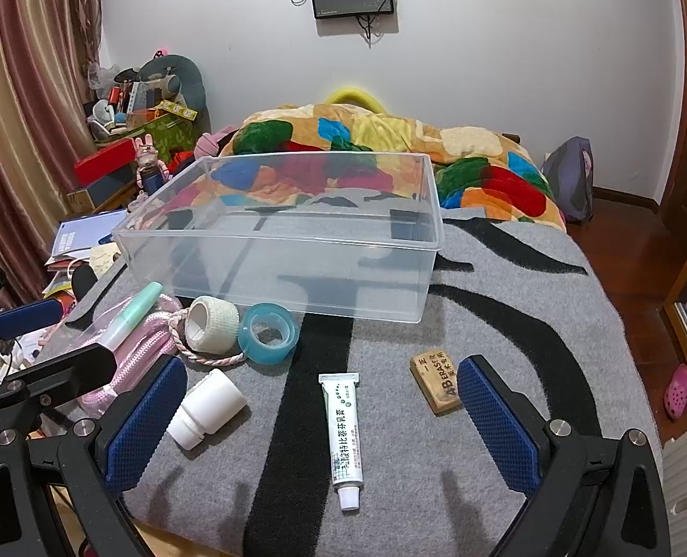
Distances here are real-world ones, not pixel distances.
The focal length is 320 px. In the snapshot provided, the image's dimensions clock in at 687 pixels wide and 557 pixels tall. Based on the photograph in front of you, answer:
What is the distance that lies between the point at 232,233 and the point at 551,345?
24.0cm

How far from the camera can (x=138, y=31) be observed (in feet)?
4.158

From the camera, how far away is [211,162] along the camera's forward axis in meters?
0.333

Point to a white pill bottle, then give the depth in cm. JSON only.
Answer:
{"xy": [209, 408], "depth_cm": 15.9}

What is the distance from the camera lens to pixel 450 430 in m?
0.166

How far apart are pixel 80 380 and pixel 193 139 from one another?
1945mm

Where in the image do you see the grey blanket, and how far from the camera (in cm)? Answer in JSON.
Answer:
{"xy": [510, 298], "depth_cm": 24.1}

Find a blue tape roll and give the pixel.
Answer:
[269,335]

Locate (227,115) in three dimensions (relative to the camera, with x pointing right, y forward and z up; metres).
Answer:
(-0.691, 1.685, 0.989)

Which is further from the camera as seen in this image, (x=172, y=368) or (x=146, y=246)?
(x=146, y=246)

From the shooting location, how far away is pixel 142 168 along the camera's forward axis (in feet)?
3.304

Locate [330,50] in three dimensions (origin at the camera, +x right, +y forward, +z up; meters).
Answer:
(-0.046, 1.387, 1.195)

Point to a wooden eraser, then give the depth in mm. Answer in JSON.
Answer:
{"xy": [436, 382], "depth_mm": 181}

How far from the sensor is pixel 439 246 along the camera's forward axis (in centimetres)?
18.4

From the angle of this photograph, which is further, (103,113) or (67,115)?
(103,113)

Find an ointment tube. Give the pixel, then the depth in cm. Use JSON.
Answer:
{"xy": [345, 439], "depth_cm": 15.5}

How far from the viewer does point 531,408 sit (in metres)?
0.076

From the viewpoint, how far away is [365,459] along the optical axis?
0.516 ft

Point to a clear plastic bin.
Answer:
(285, 283)

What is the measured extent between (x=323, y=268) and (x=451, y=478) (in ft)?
0.497

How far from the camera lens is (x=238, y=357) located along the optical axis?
0.207m

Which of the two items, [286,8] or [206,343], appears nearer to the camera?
[206,343]

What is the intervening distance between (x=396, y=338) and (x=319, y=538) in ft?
0.464
